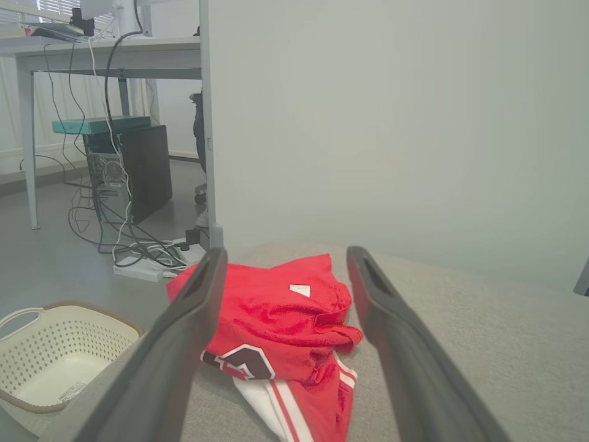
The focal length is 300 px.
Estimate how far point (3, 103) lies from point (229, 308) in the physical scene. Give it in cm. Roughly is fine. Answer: 254 centimeters
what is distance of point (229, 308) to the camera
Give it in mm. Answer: 273 millimeters
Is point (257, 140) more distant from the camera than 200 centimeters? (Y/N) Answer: N
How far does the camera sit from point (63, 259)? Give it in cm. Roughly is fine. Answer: 117 centimeters
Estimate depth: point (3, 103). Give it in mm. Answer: 1846 millimeters
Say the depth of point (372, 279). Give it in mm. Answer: 90 millimeters
